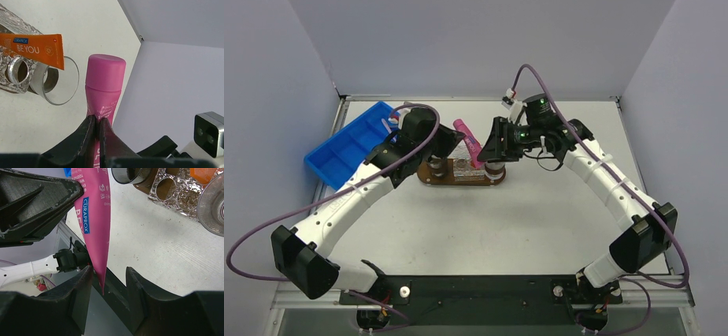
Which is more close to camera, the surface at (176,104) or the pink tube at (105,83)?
pink tube at (105,83)
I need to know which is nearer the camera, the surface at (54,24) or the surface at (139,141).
surface at (54,24)
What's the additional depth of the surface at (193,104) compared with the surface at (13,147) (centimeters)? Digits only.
33.6
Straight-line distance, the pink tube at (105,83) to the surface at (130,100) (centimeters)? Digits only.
72.5
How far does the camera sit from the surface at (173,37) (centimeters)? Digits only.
81.6
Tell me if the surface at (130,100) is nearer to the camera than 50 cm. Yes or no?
No.
